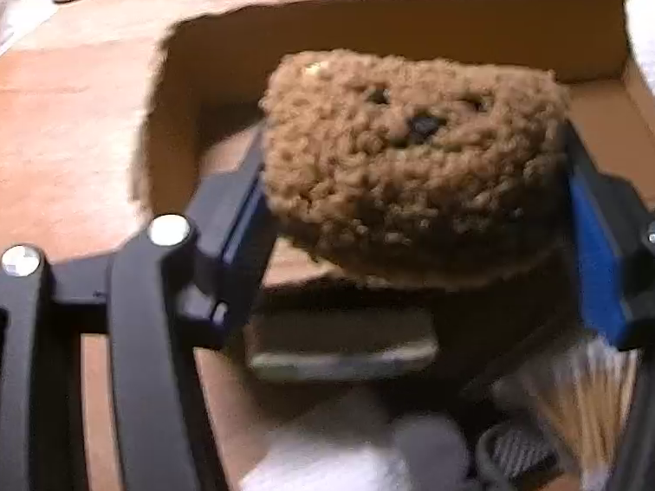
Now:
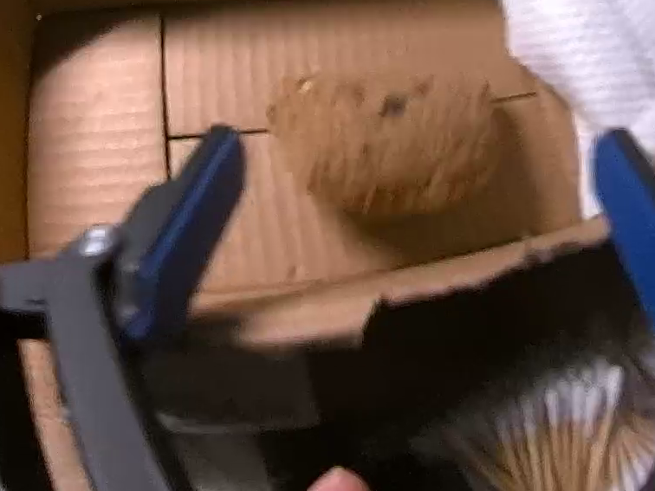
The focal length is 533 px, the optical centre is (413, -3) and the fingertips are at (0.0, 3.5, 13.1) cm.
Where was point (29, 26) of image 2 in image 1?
[197, 116]
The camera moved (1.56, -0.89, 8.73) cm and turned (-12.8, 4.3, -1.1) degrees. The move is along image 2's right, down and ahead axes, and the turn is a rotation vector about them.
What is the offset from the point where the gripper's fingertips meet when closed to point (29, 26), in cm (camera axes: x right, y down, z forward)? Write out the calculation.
Match in image 1: (197, 116)
Lens distortion: too large to triangulate
Depth ≈ 16.7 cm
Right of the camera ≈ -14.9 cm
Down from the camera ≈ 1.1 cm
Offset = (right, down, depth) - fingertips = (-14.9, 1.1, 16.7) - (0.0, 3.5, 13.1) = (-14.9, -2.4, 3.6) cm
Would the fingertips close on that exact spot? no
